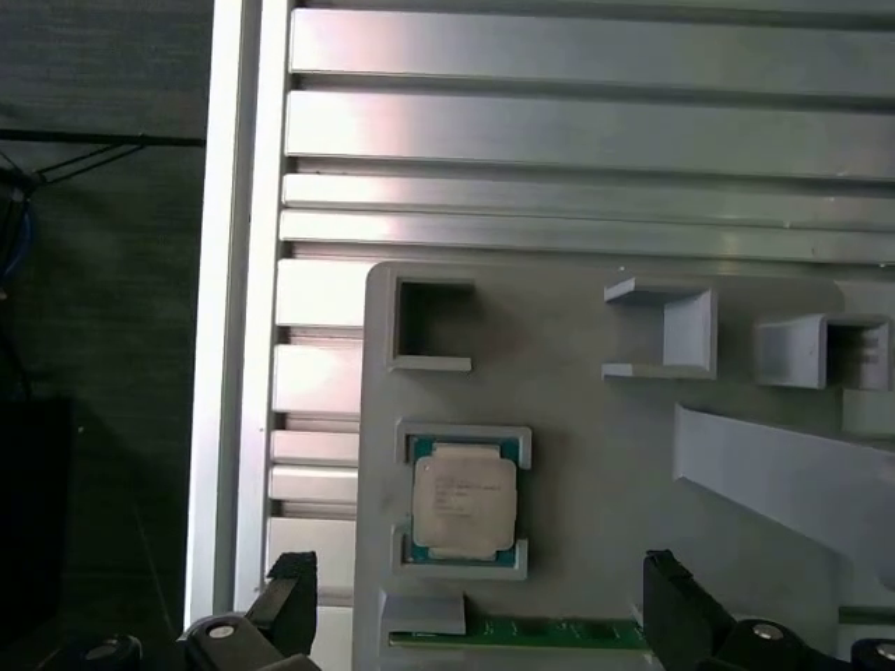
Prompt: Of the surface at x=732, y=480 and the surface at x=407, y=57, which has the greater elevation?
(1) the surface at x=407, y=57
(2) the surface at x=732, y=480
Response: (2)

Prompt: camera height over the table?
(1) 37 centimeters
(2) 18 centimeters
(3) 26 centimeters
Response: (3)

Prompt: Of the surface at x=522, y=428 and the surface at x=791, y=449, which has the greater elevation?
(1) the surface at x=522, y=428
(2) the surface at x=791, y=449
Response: (2)

